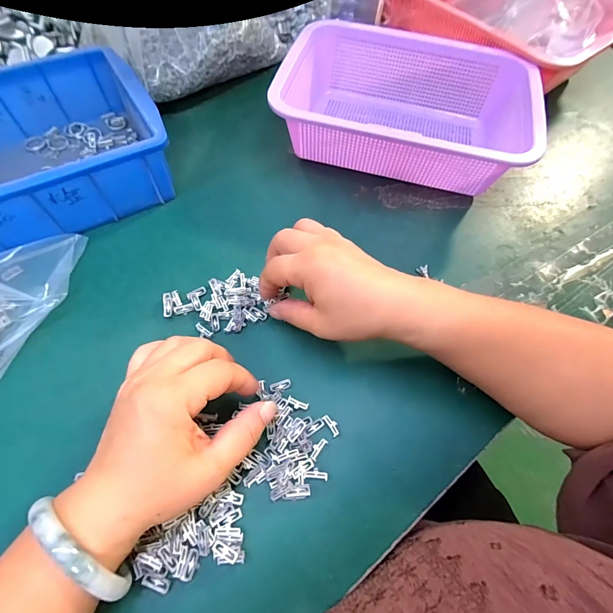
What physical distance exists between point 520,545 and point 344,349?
0.533 feet

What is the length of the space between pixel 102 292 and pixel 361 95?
1.284ft

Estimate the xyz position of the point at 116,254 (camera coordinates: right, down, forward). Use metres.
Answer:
(-0.179, -0.049, 0.324)

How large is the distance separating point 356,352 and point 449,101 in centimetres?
35.4

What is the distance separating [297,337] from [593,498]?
0.23m

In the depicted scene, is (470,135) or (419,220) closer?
(419,220)

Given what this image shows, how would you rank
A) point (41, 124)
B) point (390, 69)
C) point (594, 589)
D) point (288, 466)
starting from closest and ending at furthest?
point (594, 589), point (288, 466), point (41, 124), point (390, 69)

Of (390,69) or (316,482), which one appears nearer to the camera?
(316,482)

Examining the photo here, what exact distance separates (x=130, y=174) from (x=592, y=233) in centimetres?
46.3

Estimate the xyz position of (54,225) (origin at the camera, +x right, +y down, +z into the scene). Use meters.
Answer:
(-0.228, -0.073, 0.311)

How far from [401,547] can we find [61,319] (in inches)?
12.34

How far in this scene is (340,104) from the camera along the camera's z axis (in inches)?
17.58

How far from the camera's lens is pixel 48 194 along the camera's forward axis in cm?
29.0

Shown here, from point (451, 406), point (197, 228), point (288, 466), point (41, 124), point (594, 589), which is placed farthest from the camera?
point (41, 124)

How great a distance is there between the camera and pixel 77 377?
266 millimetres

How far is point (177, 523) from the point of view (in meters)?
0.22

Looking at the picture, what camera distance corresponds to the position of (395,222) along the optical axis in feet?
1.18

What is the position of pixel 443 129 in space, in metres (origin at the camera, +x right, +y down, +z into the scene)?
(0.171, -0.220, 0.428)

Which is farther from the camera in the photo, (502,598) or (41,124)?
(41,124)

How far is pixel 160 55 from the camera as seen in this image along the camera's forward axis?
1.281ft

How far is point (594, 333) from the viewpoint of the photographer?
0.24m

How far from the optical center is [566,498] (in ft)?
0.82

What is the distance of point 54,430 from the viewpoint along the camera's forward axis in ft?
0.82
